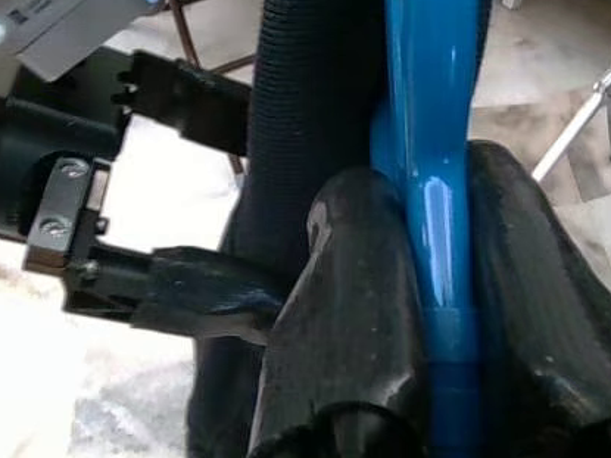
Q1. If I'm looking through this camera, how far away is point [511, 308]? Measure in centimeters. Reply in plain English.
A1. Point [511, 308] has a depth from the camera of 6.0 centimeters.

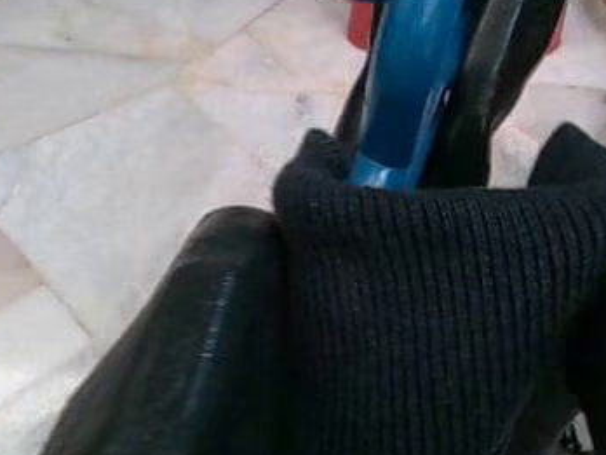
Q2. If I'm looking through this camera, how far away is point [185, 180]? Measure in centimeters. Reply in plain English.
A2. Point [185, 180] has a depth from the camera of 100.2 centimeters.

